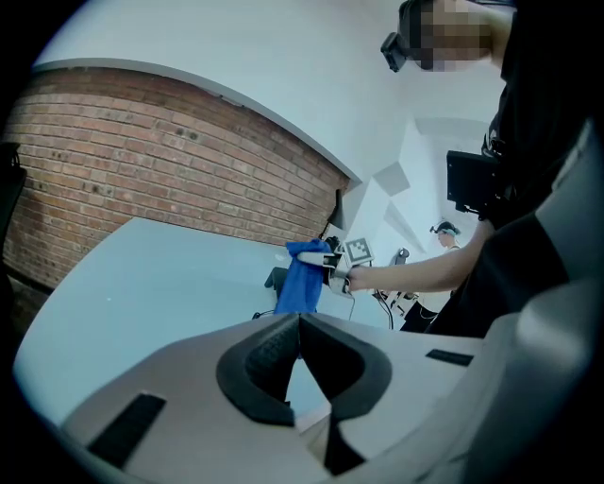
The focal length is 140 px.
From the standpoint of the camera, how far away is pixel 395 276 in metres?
0.339

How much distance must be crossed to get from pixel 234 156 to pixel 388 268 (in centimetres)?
81.3

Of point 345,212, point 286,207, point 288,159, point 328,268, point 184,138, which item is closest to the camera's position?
point 328,268

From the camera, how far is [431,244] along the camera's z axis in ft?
11.924

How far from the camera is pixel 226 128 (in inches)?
21.28

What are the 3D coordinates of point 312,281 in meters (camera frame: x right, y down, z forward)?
(0.027, 0.105, 0.365)

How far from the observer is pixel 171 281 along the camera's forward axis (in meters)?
0.302

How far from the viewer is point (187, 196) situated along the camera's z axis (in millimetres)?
572

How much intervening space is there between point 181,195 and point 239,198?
0.296 meters

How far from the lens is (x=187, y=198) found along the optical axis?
577 mm

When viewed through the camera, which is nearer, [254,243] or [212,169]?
[212,169]

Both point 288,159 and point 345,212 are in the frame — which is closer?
point 288,159

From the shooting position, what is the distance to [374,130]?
840mm

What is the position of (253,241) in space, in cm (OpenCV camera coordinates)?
(-30.3, 0.2, 85.4)

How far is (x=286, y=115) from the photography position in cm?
54.7

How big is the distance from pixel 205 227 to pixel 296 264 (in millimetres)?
608

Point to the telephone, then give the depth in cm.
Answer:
[275, 279], 41.3 cm

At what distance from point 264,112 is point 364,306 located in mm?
1067
